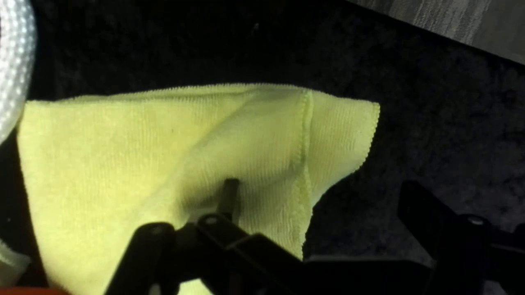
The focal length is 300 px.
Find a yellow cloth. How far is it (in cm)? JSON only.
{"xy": [123, 139], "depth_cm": 15.8}
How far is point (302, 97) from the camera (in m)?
0.15
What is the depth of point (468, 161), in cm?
20.7
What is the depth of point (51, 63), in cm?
16.6
